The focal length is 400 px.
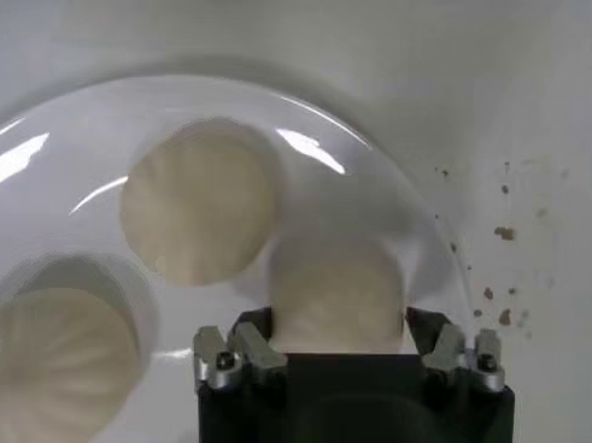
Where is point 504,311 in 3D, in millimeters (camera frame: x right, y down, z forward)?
(139, 60, 256)

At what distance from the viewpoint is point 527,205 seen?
0.26 m

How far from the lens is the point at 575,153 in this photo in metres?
0.27

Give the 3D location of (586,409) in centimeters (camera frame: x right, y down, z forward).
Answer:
(20.1, 13.0, 25.9)

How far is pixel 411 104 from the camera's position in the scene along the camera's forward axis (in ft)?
0.84

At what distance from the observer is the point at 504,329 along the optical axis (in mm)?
255

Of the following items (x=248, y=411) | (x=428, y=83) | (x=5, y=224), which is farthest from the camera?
(x=428, y=83)

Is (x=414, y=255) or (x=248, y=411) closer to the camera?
(x=248, y=411)

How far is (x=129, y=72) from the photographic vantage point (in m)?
0.24

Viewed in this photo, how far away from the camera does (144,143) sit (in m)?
0.23

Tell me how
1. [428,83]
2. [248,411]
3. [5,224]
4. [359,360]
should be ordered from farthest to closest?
1. [428,83]
2. [5,224]
3. [359,360]
4. [248,411]

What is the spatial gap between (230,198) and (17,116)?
132mm

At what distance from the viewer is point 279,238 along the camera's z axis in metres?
0.24

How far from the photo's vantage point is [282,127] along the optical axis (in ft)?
0.77

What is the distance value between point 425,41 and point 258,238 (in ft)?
0.56

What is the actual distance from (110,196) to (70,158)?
1.10 inches

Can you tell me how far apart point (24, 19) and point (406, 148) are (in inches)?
9.34

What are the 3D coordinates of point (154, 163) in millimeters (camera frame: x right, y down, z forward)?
(-75, -31, 221)

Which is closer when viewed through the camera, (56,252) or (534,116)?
(56,252)

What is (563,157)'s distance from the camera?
266 mm

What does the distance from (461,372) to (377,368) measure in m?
0.03

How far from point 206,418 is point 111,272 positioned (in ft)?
0.43

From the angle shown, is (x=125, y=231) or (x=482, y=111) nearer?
(x=125, y=231)
